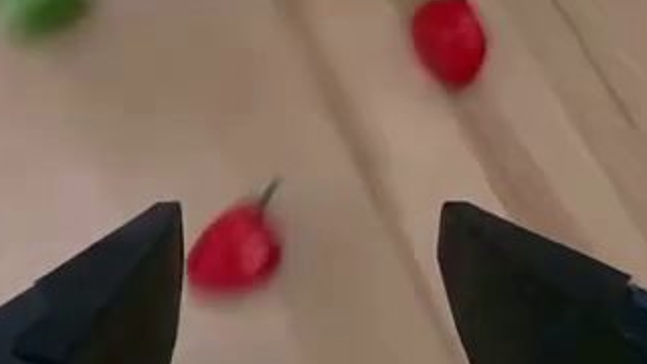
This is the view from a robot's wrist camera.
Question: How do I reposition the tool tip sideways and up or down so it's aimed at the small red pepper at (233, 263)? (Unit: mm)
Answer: left by 19mm, down by 63mm

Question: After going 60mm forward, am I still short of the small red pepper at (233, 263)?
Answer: yes

